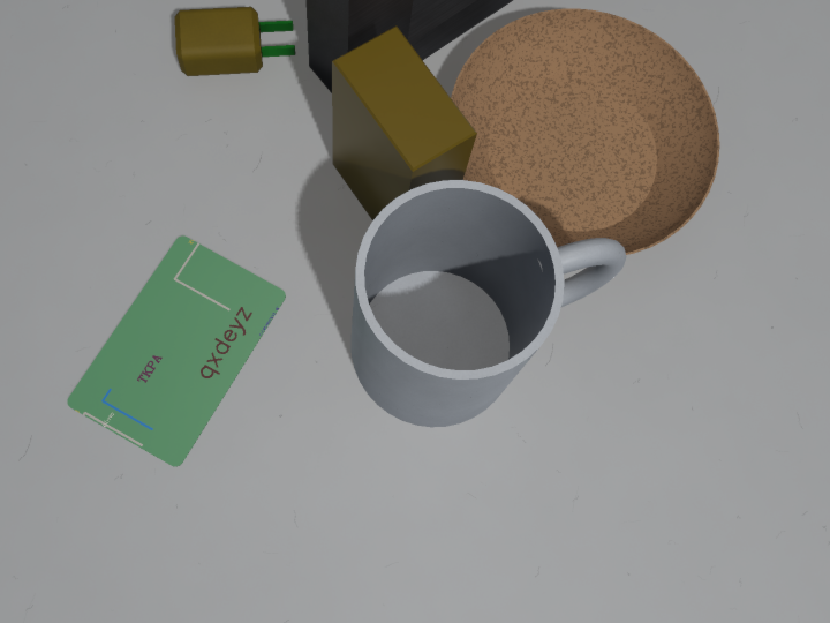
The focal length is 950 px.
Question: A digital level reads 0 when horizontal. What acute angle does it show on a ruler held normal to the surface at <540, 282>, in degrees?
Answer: 0

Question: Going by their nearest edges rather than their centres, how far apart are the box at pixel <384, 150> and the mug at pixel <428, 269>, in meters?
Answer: 0.008

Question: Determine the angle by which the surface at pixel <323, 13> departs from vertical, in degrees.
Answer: 0

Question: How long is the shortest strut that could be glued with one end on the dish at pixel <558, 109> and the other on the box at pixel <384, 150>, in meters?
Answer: 0.008

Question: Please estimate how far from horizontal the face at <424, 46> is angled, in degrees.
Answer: 90

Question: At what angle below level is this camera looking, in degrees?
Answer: 73

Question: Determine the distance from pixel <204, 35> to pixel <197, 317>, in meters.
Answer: 0.125

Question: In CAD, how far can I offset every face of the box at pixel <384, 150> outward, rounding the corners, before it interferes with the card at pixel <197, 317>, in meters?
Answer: 0.050

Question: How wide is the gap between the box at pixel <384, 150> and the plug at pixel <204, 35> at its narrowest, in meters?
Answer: 0.052

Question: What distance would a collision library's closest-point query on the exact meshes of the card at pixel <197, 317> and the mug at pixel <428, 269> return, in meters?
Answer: 0.031

